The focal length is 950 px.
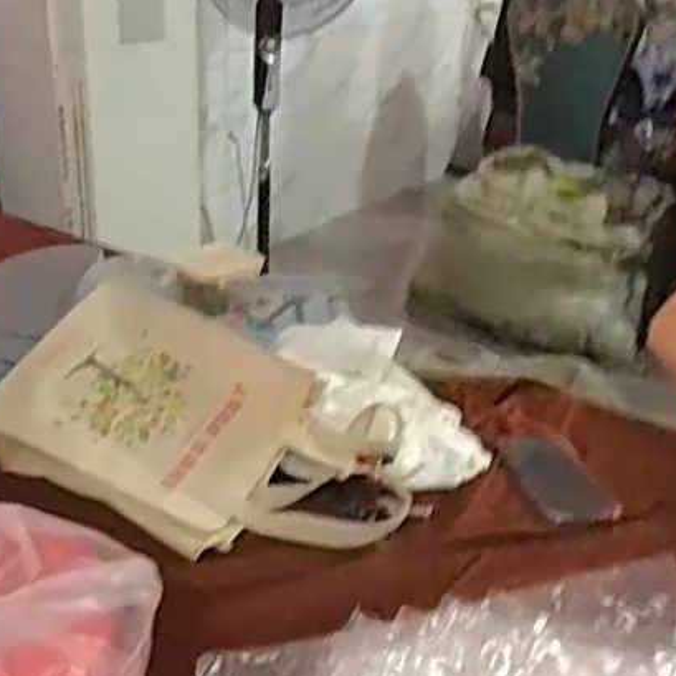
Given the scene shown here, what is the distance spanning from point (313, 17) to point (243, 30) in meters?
0.34

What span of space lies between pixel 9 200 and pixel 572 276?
1411 millimetres

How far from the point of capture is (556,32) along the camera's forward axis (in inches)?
103.88

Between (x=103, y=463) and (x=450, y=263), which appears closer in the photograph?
(x=103, y=463)

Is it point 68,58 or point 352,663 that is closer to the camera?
point 352,663

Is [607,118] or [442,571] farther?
[607,118]

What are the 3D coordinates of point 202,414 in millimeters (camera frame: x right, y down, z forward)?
(-142, 80, 985)

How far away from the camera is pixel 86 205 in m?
2.14

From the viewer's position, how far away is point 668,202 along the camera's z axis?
252.3cm

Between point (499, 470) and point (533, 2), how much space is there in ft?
6.45

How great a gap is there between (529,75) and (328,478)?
201.2 cm

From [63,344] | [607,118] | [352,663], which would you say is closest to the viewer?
[352,663]

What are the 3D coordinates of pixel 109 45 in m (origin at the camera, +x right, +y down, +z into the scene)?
(-0.476, -0.611, 1.957)

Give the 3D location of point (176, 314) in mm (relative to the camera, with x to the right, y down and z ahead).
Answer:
(-182, -26, 1054)

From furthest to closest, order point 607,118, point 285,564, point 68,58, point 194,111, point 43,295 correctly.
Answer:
point 607,118, point 194,111, point 68,58, point 43,295, point 285,564

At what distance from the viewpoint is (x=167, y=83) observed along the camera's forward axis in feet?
7.11

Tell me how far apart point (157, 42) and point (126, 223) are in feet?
1.40

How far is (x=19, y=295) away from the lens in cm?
119.5

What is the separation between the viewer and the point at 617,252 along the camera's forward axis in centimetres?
243.7

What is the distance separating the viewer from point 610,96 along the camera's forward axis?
2596mm

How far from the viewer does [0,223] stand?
1.86 metres

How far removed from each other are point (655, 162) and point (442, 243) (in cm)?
60.4

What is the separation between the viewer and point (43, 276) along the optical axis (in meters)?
1.22
